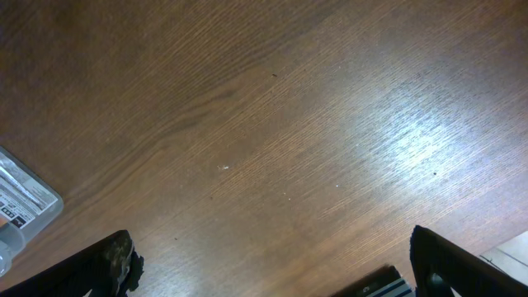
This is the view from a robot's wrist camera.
How far do the arm's fingertips sit from the container at (31,205)? Roughly is fine. -> 305 mm
